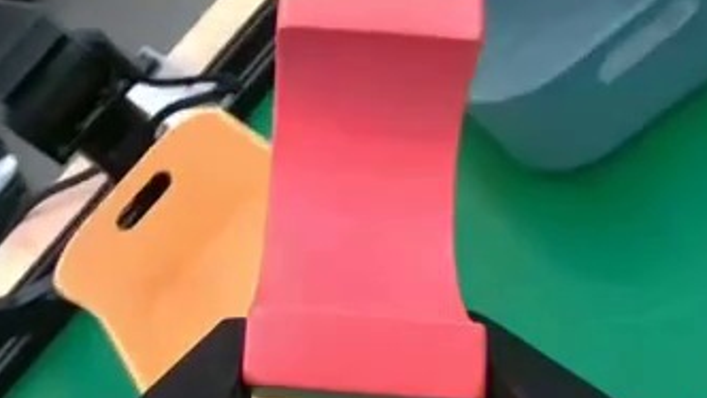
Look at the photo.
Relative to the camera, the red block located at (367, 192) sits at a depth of 10.8 cm.
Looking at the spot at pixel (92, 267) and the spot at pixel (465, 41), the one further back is the spot at pixel (92, 267).
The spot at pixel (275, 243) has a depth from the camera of 10.4 cm.
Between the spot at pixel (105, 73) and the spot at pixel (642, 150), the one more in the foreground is the spot at pixel (642, 150).
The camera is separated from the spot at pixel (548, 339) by 31.0 cm.
